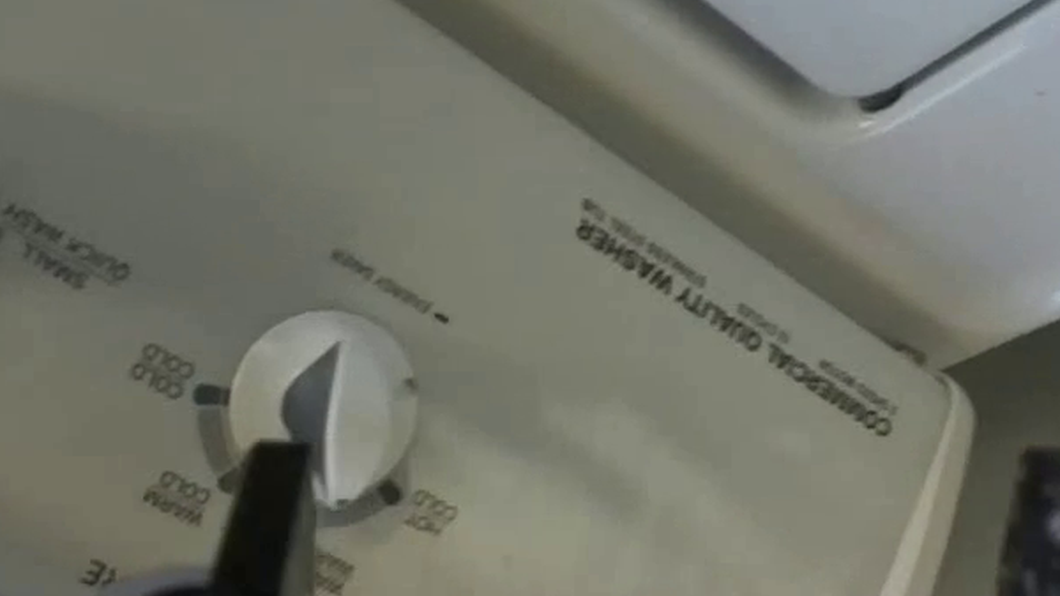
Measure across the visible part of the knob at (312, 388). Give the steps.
Real span: about 3.8 cm
Opposite edges: (251, 344), (404, 453)
Span in the image = sqrt((404 - 251)^2 + (453 - 344)^2) = 188 px
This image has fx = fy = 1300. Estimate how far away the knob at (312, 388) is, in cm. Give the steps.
Distance from the camera = focal length * real span / span in the image = 1300 * 3.8 / 188 = 26.3 cm
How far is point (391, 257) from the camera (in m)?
0.272
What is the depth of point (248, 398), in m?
0.259
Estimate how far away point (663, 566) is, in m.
0.302
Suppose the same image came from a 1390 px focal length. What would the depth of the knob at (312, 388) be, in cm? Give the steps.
Distance from the camera = focal length * real span / span in the image = 1390 * 3.8 / 188 = 28.1 cm
